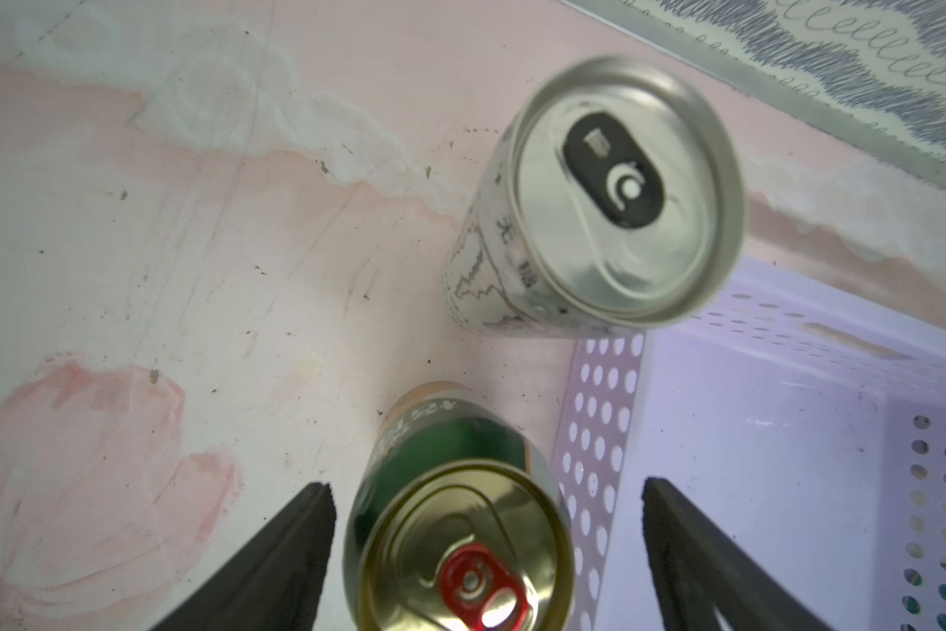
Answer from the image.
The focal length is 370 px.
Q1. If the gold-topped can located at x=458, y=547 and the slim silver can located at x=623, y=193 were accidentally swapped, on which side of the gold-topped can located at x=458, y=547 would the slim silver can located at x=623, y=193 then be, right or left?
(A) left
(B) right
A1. A

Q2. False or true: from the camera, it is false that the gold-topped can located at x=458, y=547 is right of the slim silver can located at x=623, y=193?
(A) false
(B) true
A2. B

